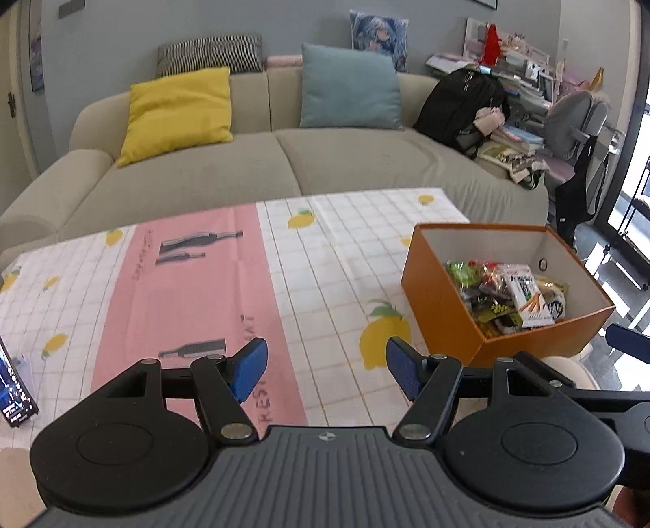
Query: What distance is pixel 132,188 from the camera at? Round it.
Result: Its depth is about 74 centimetres.
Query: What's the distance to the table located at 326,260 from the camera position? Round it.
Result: I'd say 53 centimetres.
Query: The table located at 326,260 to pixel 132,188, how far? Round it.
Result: Around 65 centimetres, point to point.
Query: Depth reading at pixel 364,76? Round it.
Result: Roughly 110 centimetres.
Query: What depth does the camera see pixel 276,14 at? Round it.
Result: Somewhere near 104 centimetres.
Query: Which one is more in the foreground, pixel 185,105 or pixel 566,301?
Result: Pixel 566,301 is closest.
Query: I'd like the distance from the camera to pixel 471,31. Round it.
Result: Roughly 122 centimetres.
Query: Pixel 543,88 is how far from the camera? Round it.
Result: 126 centimetres.
